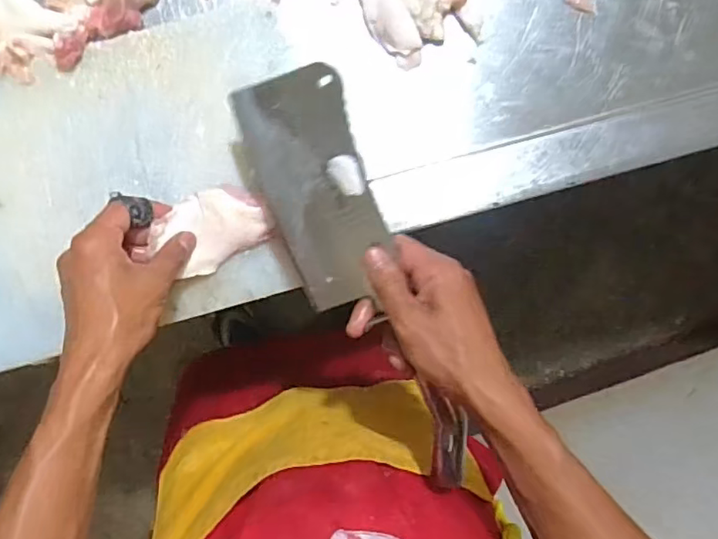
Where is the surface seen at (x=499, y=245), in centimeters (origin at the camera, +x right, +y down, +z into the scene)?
(30.5, -5.3, 127.2)

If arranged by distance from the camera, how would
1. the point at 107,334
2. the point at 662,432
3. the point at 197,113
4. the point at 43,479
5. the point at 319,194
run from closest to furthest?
the point at 43,479 → the point at 107,334 → the point at 319,194 → the point at 197,113 → the point at 662,432

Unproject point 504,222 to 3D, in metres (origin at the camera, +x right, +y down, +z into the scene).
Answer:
(0.316, -0.101, 1.267)

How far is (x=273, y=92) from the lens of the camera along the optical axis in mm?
415

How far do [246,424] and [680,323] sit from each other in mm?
1052

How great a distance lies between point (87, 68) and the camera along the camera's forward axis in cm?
47.9

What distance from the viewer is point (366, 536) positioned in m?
0.429

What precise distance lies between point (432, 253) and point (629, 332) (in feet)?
3.353

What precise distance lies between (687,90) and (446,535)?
1.394 ft

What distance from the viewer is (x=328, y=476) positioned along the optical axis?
0.464 metres

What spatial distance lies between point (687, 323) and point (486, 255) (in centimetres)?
45.4

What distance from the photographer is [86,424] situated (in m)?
0.363

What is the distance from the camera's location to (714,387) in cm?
116.7

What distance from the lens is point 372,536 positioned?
0.429 m

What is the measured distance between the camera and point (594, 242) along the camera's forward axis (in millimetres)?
1221

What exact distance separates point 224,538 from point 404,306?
233 mm

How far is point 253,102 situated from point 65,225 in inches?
7.73

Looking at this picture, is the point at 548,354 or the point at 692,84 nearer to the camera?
the point at 692,84

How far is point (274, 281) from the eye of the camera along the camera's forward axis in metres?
0.490

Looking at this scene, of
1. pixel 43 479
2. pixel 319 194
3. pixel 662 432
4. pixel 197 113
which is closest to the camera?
pixel 43 479

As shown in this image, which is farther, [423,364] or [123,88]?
[123,88]

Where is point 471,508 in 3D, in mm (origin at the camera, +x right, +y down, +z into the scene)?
(93, 196, 481)

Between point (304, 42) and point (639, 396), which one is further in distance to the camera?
point (639, 396)
